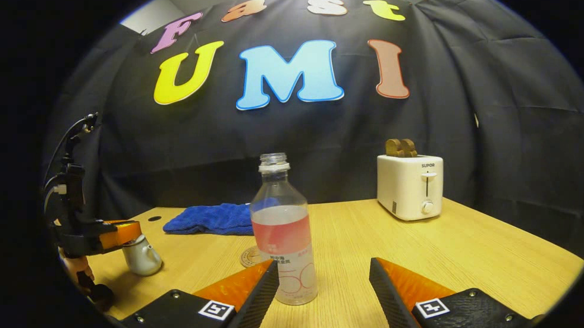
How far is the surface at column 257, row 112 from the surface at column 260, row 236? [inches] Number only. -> 21.3
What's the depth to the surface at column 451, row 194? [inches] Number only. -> 19.6
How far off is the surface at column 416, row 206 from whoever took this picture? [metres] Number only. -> 0.331
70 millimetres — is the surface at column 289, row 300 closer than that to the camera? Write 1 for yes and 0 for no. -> 0
